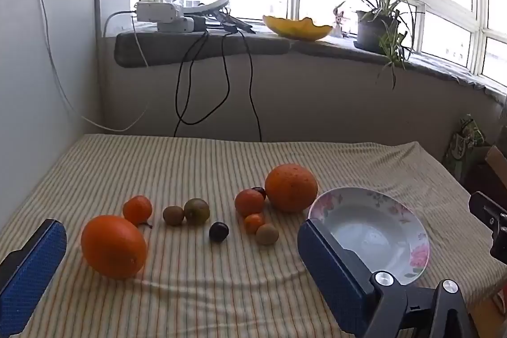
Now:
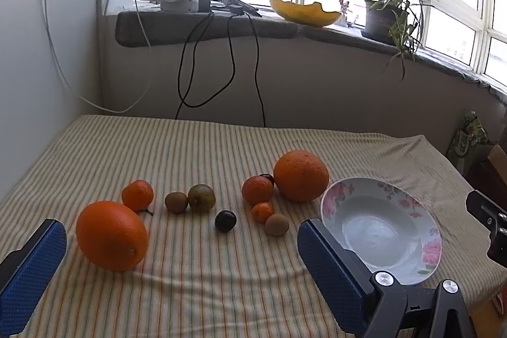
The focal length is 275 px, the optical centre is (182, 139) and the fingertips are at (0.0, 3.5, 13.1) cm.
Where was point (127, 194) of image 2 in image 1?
[128, 209]
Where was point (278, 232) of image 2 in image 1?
[268, 241]
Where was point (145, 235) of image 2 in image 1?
[144, 246]
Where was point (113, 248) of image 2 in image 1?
[115, 258]
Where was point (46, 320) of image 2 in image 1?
[53, 323]
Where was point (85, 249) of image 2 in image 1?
[89, 259]
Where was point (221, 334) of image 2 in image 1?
[214, 335]
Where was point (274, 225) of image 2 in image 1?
[264, 235]
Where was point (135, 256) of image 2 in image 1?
[135, 265]
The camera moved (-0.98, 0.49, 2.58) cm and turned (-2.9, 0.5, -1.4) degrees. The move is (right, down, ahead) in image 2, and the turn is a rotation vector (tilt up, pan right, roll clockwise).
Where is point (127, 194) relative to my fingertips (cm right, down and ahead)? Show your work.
Match in image 1: (128, 209)
Lens distortion: small
Corrected for the turn = (128, 209) rotated by (2.9, -0.5, 1.4) degrees = (125, 193)
Parallax in x = 125 - 127 = -2 px, too small to triangulate
Depth by eye ≈ 31.3 cm
Right of the camera ≈ -6.5 cm
Down from the camera ≈ 6.4 cm
Offset = (right, down, depth) - fingertips = (-6.5, 6.4, 31.3) - (0.0, 3.5, 13.1) = (-6.5, 2.9, 18.2) cm
Is that point where the fingertips would close? no
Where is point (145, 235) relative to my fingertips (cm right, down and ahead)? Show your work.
Match in image 1: (144, 246)
Lens distortion: small
Corrected for the turn = (144, 246) rotated by (2.9, -0.5, 1.4) degrees = (140, 229)
Parallax in y = 229 - 235 = -6 px, too small to triangulate
Depth by eye ≈ 24.1 cm
Right of the camera ≈ -3.5 cm
Down from the camera ≈ 8.8 cm
Offset = (right, down, depth) - fingertips = (-3.5, 8.8, 24.1) - (0.0, 3.5, 13.1) = (-3.5, 5.3, 11.0) cm
Is that point where the fingertips would close? no
